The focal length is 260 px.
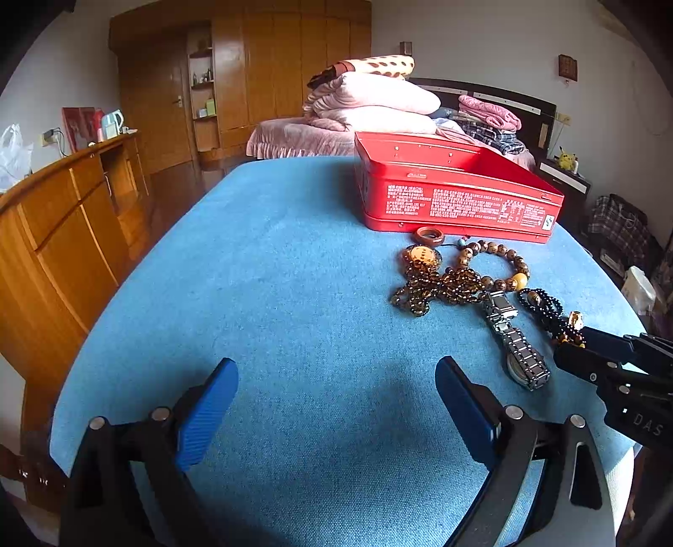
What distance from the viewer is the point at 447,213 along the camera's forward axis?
228 millimetres

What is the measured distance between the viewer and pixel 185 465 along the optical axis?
0.168 ft

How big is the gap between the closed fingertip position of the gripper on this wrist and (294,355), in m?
0.026

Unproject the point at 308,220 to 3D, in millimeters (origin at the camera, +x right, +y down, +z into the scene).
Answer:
(-29, -69, 262)

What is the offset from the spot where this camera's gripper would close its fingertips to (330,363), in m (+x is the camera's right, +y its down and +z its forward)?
(-0.003, 0.007, 0.007)

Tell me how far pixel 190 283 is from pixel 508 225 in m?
0.316

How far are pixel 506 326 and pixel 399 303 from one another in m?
0.078

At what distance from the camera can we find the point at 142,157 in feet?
5.178

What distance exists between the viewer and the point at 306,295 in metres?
0.178

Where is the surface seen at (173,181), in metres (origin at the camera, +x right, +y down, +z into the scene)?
(-1.805, -1.163, 2.281)

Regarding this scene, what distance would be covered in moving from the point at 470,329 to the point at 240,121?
137.50 inches

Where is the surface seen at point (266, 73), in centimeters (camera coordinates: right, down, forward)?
(-87.9, -269.5, 233.6)

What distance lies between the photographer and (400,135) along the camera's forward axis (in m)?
0.369

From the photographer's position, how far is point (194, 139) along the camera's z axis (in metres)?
2.759

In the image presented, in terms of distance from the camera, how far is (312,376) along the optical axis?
13.1 centimetres

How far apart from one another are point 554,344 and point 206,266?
0.286 metres

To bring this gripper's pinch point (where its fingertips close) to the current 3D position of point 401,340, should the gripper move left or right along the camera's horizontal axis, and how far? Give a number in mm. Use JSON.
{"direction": "right", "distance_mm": 39}

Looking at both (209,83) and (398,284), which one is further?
(209,83)

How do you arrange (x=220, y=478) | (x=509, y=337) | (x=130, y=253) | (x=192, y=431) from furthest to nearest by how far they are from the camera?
(x=130, y=253)
(x=509, y=337)
(x=220, y=478)
(x=192, y=431)

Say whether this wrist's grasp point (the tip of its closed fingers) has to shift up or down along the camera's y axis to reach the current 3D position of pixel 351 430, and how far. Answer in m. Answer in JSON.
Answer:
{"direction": "down", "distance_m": 0.033}

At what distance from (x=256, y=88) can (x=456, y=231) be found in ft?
11.342

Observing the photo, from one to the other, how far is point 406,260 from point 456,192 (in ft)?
0.292

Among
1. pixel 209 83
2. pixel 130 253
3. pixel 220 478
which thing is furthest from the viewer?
pixel 209 83

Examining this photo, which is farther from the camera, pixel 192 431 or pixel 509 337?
pixel 509 337

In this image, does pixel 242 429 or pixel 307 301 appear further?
pixel 307 301

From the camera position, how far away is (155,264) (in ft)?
0.679

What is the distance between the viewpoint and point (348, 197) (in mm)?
309
